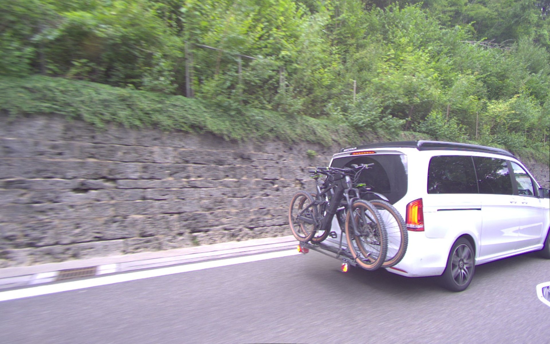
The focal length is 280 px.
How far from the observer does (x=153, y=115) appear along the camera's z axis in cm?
565

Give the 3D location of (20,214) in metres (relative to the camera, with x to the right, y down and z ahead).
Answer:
(-3.88, 0.58, 4.26)

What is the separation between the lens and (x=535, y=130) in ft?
51.7

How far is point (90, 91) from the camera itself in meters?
5.11

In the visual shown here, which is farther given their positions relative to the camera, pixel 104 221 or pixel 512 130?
pixel 512 130

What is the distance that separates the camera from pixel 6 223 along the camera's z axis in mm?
4185

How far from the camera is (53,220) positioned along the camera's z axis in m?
4.45

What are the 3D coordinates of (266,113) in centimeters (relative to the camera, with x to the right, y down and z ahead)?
(-27, -144, 699)

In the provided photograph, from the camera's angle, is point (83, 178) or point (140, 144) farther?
point (140, 144)

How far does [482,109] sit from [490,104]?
933mm

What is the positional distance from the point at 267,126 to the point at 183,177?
2.39 metres

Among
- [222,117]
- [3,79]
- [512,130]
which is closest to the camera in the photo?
[3,79]

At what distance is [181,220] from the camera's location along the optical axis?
5.46 metres

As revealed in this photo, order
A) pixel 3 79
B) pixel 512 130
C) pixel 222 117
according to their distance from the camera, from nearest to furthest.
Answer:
pixel 3 79 < pixel 222 117 < pixel 512 130

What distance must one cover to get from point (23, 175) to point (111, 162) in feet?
3.99

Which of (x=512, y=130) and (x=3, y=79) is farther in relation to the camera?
(x=512, y=130)

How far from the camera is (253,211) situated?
3.10 m

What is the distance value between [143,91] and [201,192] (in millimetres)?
2262

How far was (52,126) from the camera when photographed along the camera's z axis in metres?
4.79

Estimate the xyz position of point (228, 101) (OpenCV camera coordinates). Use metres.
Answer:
(-1.10, -1.59, 6.42)

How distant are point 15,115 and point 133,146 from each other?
5.77 ft

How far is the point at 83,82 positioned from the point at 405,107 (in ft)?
32.2

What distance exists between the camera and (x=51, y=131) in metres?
4.76
